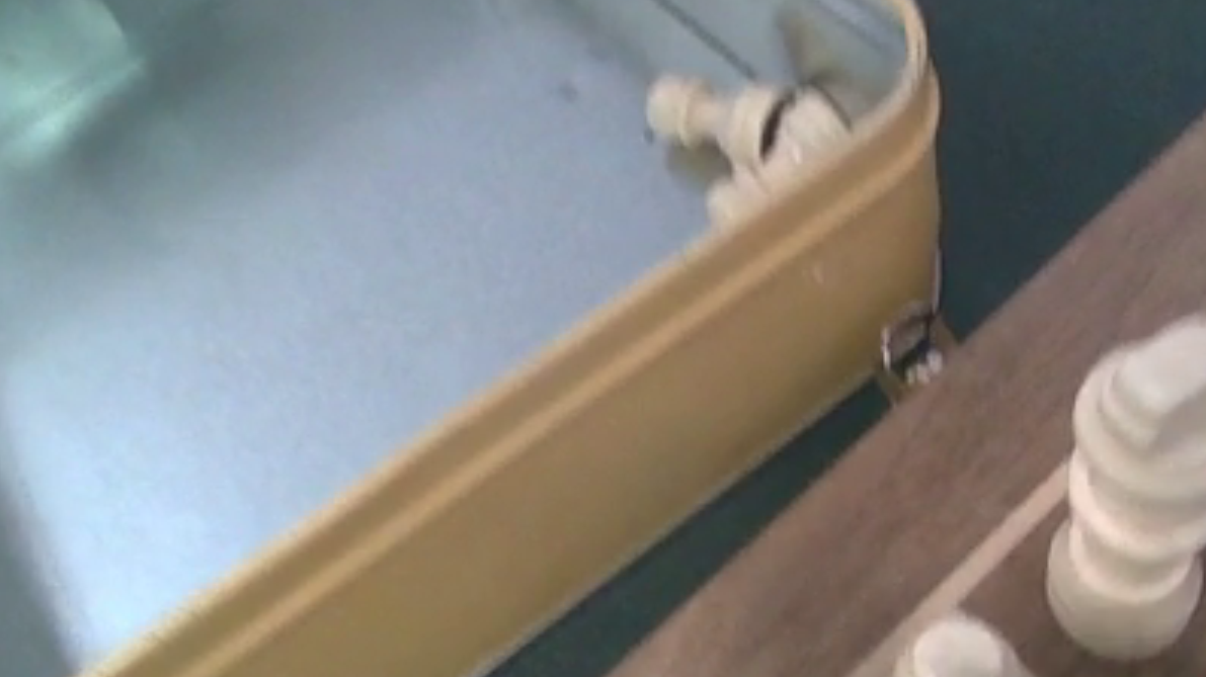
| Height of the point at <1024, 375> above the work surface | 2.4 cm |
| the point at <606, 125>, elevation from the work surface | 0.0 cm |
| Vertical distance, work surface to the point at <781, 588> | 2.4 cm |
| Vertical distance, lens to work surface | 17.2 cm |
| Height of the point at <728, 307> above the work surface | 4.4 cm |
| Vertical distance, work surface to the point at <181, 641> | 5.3 cm |
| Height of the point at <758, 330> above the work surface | 3.6 cm |
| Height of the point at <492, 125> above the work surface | 0.0 cm |
